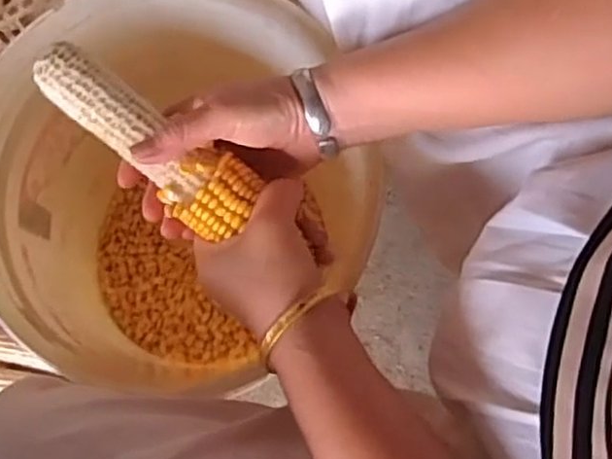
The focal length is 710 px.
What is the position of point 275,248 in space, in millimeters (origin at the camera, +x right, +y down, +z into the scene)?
(-18, 9, 388)

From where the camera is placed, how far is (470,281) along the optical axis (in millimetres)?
395

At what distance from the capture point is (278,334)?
377 mm

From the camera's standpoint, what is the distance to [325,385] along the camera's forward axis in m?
0.360

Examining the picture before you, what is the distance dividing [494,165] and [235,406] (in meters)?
0.209

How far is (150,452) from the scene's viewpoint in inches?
13.75

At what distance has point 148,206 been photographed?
438mm

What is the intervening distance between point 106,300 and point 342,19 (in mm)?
482

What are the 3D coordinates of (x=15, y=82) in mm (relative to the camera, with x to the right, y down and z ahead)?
(-215, -108, 497)

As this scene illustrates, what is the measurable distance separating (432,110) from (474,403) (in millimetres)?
156

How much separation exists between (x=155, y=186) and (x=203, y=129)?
0.059 meters

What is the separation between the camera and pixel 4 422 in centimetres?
34.6

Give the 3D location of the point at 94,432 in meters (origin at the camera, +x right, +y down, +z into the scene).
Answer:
(-0.105, 0.098, 0.347)

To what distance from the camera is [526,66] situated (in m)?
0.365

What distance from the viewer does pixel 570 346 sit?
1.099ft

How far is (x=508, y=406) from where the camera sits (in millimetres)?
351
